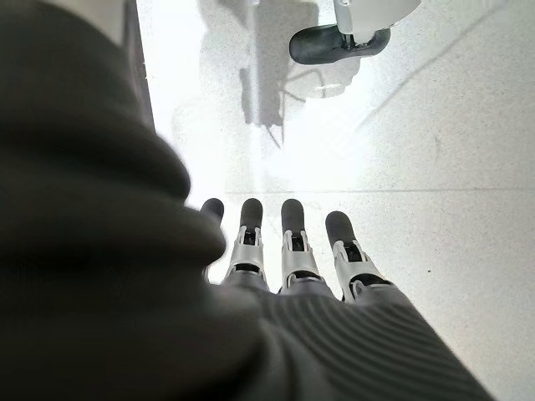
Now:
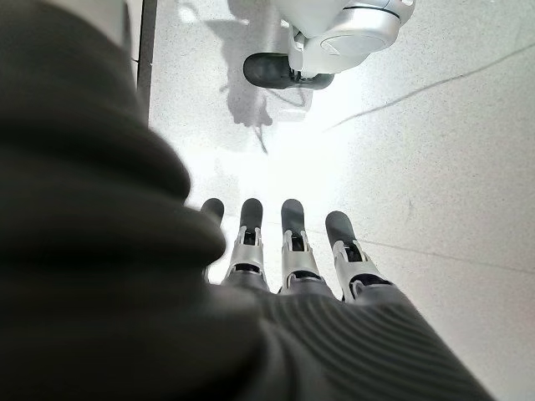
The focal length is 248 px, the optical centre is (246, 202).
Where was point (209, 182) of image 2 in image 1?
[223, 165]
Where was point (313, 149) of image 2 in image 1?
[317, 107]
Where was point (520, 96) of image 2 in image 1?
out of view
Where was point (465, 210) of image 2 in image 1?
[501, 133]
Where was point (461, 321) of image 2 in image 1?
[522, 256]
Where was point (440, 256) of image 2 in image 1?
[483, 189]
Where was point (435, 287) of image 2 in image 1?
[485, 225]
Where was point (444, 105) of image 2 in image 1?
[450, 24]
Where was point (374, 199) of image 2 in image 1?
[394, 143]
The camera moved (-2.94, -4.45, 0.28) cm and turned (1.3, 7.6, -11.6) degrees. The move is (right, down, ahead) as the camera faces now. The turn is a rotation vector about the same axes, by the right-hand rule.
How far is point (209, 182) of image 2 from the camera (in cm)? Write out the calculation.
In image 1: (223, 165)
Lens distortion: small
With the camera's turn undone = (223, 165) rotated by (-1.3, -7.6, 11.6) degrees = (197, 163)
Disparity in y = 163 - 182 = -19 px
Pixels from centre = 163 - 202 = -39 px
Depth = (focal length * move down - pixels from centre * move ahead) / disparity = (248 * (-4.45) - (-39) * 0.28) / (-19) = (-1103.6 - (-10.92)) / (-19) = -1092.68 / (-19) = 57.5 cm
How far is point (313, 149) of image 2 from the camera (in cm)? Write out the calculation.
In image 1: (317, 107)
Lens distortion: small
With the camera's turn undone = (317, 107) rotated by (-1.3, -7.6, 11.6) degrees = (299, 129)
Disparity in y = 129 - 149 = -20 px
Pixels from centre = 129 - 202 = -73 px
Depth = (focal length * move down - pixels from centre * move ahead) / disparity = (248 * (-4.45) - (-73) * 0.28) / (-20) = (-1103.6 - (-20.44)) / (-20) = -1083.16 / (-20) = 54.2 cm
